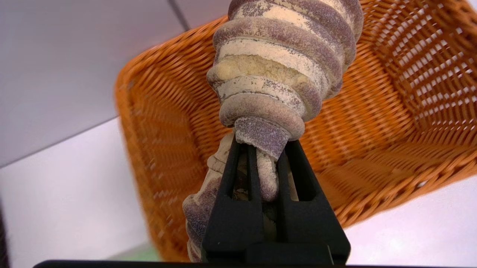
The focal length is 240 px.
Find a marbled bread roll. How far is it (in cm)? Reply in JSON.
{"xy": [285, 41], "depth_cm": 9.2}
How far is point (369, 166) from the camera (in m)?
0.217
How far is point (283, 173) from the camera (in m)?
0.083
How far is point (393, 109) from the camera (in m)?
0.251
